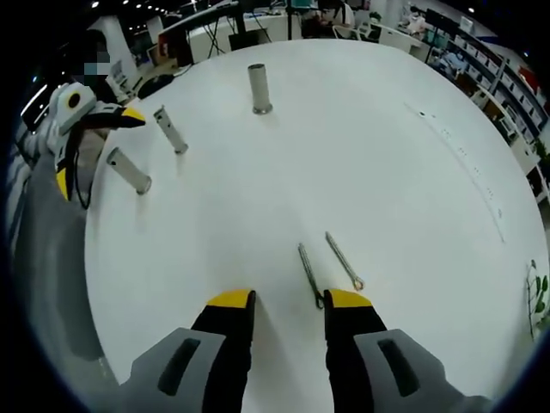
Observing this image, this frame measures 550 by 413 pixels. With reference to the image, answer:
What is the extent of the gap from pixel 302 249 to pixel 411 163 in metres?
0.159

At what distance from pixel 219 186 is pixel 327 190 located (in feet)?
0.326

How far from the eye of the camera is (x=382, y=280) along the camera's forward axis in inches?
4.77

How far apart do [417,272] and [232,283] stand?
0.506ft

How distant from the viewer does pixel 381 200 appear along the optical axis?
0.150 m

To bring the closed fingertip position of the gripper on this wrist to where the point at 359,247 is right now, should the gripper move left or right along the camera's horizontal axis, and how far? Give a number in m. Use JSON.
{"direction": "right", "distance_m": 0.056}

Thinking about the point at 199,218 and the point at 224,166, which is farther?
the point at 224,166

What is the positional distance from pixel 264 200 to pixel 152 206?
0.124m

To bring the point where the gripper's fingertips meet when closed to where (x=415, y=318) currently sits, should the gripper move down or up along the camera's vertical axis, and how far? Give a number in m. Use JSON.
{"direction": "down", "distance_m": 0.029}

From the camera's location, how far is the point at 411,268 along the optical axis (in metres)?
0.122

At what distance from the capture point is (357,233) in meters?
0.139

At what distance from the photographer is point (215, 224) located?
5.83 inches

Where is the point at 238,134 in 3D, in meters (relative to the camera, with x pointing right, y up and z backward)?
(-0.052, 0.087, -0.192)

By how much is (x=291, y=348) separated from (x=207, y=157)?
197 millimetres

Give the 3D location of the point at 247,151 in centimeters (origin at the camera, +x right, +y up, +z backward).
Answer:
(-3.7, 6.2, -18.0)

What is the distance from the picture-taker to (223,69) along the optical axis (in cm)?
29.8

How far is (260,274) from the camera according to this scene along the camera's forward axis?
13.0cm

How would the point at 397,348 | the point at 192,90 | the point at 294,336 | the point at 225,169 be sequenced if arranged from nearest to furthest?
1. the point at 397,348
2. the point at 294,336
3. the point at 225,169
4. the point at 192,90

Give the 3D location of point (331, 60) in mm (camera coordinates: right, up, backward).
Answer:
(107, 337, -298)

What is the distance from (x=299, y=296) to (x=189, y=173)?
15.9cm

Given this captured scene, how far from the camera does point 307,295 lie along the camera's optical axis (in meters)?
0.122

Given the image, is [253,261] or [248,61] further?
[248,61]

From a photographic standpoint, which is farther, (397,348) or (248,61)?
(248,61)

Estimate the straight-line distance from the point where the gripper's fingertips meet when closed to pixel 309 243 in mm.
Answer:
42

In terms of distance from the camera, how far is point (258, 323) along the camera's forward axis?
0.114 metres

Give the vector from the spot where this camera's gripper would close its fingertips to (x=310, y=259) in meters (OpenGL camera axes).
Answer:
(0.016, 0.025, -0.007)

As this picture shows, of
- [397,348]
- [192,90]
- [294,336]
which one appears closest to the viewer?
[397,348]
